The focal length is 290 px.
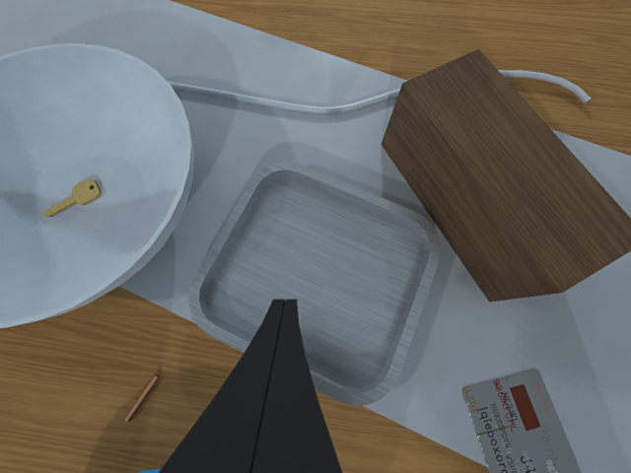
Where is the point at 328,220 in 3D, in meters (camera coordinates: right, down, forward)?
(0.010, -0.012, 0.222)

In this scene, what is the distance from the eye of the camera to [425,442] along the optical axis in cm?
18.4

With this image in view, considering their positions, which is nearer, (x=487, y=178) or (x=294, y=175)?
(x=487, y=178)

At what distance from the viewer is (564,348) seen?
0.20 meters

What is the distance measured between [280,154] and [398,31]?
0.18 metres

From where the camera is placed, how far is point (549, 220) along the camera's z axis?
155 millimetres

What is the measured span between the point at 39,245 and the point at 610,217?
1.200ft

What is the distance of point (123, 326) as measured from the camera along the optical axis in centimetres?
20.6

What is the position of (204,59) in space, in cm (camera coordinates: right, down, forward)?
(-10.3, -16.5, 27.2)

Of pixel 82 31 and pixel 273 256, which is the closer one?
pixel 273 256

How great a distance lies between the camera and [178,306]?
0.21 metres

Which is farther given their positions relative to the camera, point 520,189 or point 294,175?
point 294,175

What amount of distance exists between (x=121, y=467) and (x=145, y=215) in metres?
0.17

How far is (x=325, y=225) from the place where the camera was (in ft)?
0.72

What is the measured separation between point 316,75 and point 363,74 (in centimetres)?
4.2

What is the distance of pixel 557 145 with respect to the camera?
6.63 inches

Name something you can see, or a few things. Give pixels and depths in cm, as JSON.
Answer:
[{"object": "card", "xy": [519, 426], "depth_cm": 18.4}, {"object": "bowl", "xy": [73, 142], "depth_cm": 23.8}, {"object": "tray", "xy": [331, 272], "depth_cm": 21.0}, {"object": "key", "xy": [79, 196], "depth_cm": 22.4}, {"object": "block", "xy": [502, 182], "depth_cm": 16.2}]

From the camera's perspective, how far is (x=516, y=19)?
0.940 ft
